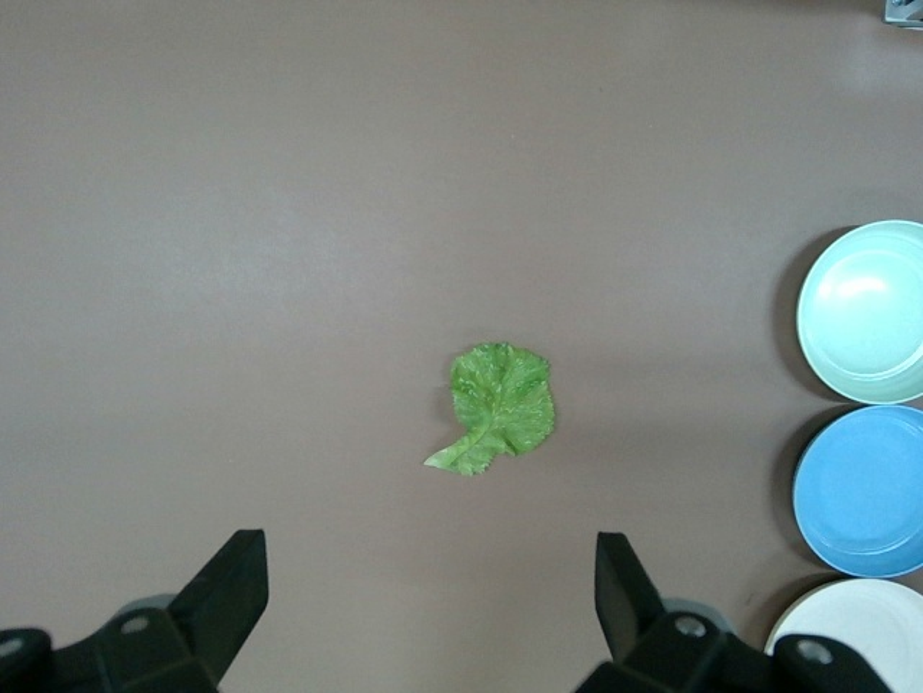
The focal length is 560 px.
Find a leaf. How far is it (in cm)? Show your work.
Position in the image: (501, 396)
Edges: (480, 473), (516, 348)
Size in the image = sqrt((516 - 480)^2 + (473 - 348)^2) = 130 px
Physical size ≈ 14.4 cm
Distance from the camera = focal length * physical size / size in the image = 560 * 14.4 / 130 = 62.0 cm
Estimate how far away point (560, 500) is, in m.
0.635
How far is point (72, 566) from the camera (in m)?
0.631
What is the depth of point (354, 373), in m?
0.618
